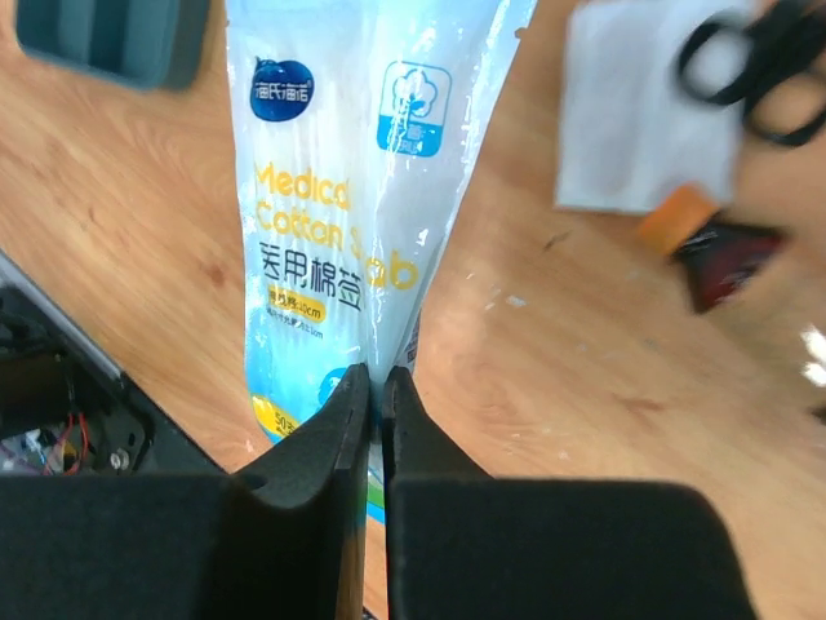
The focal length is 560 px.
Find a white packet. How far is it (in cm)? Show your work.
Location: (648, 141)
Edges: (564, 95), (739, 111)
Size in pixels = sqrt((739 - 564)^2 + (111 - 95)^2) = 176 px
Actual size: about 7.0 cm
Depth = focal length * actual size / size in pixels = 560 * 7.0 / 176 = 22.3 cm
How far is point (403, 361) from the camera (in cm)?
13.8
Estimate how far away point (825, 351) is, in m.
0.218
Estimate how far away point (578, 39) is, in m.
0.244
